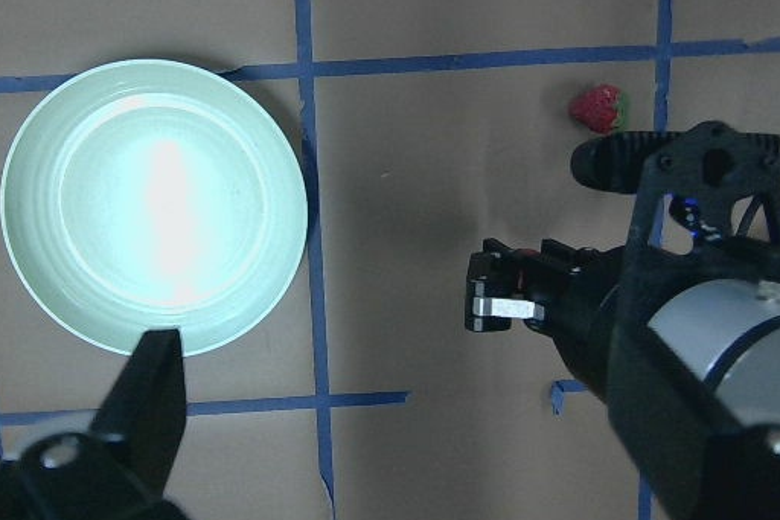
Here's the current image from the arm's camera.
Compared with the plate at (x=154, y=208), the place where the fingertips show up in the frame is lower.
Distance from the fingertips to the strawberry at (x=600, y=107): 34 centimetres.
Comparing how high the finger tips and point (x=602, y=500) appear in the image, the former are higher.
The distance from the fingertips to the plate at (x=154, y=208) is 35 centimetres.
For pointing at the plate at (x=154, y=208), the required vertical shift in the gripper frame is down.
